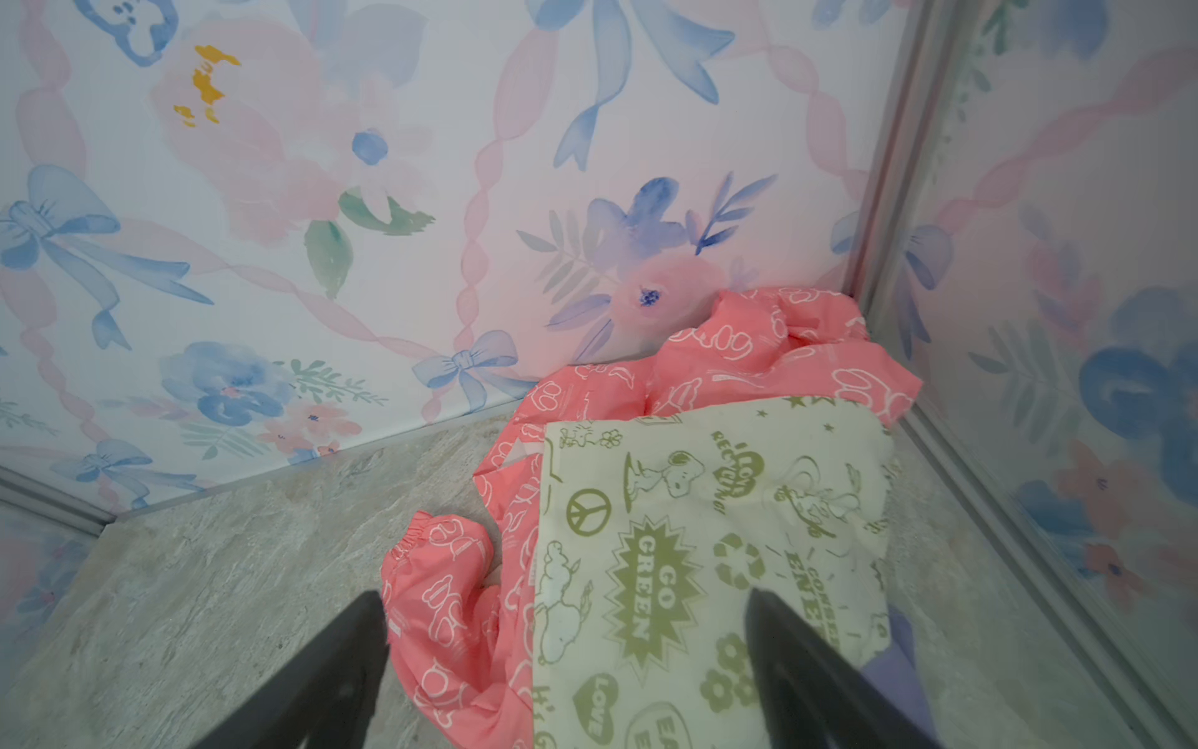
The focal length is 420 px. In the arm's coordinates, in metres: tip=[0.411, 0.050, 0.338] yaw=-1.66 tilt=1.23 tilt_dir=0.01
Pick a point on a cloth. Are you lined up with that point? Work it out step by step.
Cloth: pixel (713, 503)
Going straight down, the gripper lands at: (657, 716)
Gap right in the image: about 0.056 m
Gap up in the image: about 0.107 m
Image right, in the arm's axes = (cos(yaw), sin(yaw)) = (cos(-1.66), sin(-1.66)) = (-0.089, -0.996)
Image up, in the arm's axes = (-sin(yaw), cos(yaw)) = (0.996, -0.089)
Move = gap right * image right + gap up * image up = 0.056 * (-0.089, -0.996) + 0.107 * (0.996, -0.089) = (0.102, -0.065) m
Goal = tip + move = (0.411, 0.050) + (0.102, -0.065) = (0.513, -0.015) m
Distance to move = sqrt(0.102^2 + (-0.065)^2) = 0.121 m
Lined up (within 0.02 m)? 0.121 >= 0.02, so no
